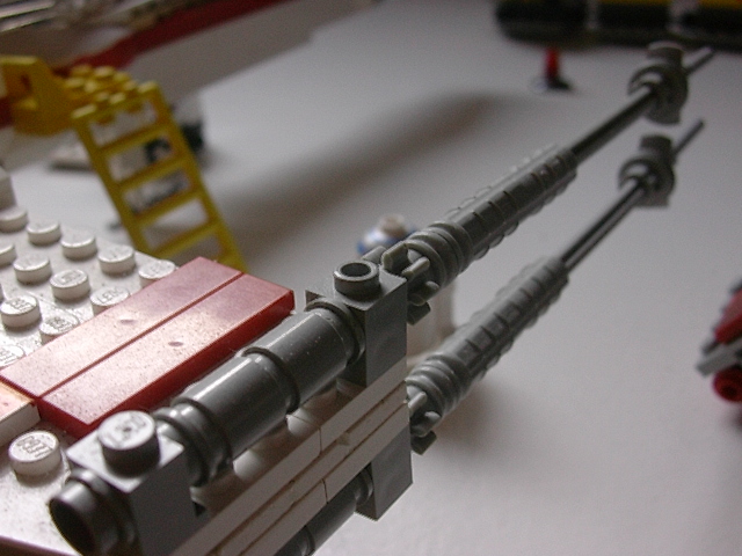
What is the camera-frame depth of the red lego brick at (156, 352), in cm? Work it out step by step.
Edge pixels: (58, 427), (287, 289)
Physical span across the line of sight ≈ 3.1 cm
Span in pixels = √((287 - 58)² + (427 - 289)²) = 267 px
Focal length ≈ 960 px
Depth = focal length × physical span / span in pixels = 960 × 3.1 / 267 = 11.1 cm
